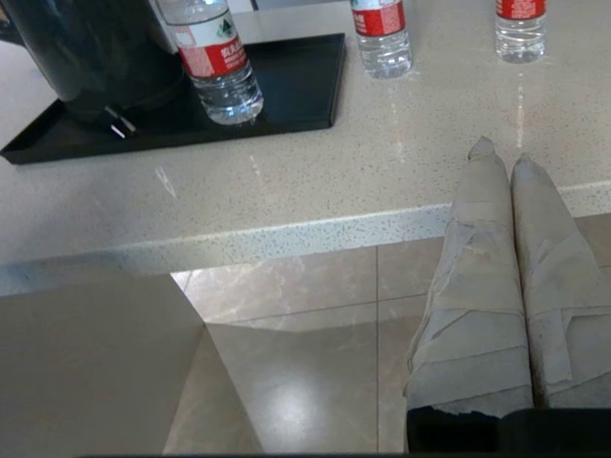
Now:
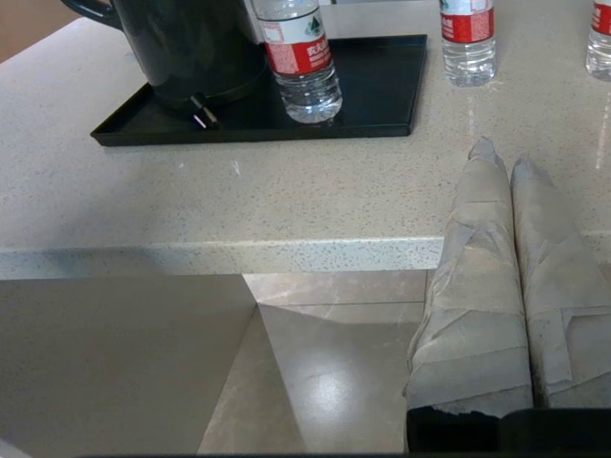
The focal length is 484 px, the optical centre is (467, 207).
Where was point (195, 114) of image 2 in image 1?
[112, 124]
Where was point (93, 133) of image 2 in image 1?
[2, 152]
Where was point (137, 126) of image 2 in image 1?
[51, 141]
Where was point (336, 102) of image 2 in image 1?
[258, 102]
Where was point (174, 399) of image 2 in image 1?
[123, 429]
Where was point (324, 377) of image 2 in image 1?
[282, 387]
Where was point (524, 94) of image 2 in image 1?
[440, 81]
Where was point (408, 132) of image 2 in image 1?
[330, 124]
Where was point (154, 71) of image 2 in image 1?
[64, 86]
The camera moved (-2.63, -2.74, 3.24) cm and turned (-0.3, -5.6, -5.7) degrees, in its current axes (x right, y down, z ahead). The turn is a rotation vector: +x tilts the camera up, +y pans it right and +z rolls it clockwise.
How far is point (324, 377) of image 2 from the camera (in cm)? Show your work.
In image 1: (282, 387)
Lens distortion: small
Without the rotation = (282, 387) rotated by (0.3, 5.6, 5.7) degrees = (319, 362)
Shift in y = 362 - 377 = -15 px
Pixels from centre = 362 - 207 = 155 px
Depth = (focal length * move down - pixels from centre * move ahead) / shift = (484 * (-2.74) - 155 * 3.24) / (-15) = (-1326.16 - 502.2) / (-15) = -1828.36 / (-15) = 121.9 cm
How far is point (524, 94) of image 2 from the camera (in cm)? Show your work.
In image 1: (440, 81)
Lens distortion: small
Without the rotation = (440, 81) rotated by (0.3, 5.6, 5.7) degrees = (500, 79)
Shift in x = 500 - 524 = -24 px
Pixels from centre = 500 - 467 = 33 px
Depth = (focal length * move right - pixels from centre * move ahead) / shift = (484 * (-2.63) - 33 * 3.24) / (-24) = (-1272.92 - 106.92) / (-24) = -1379.84 / (-24) = 57.5 cm
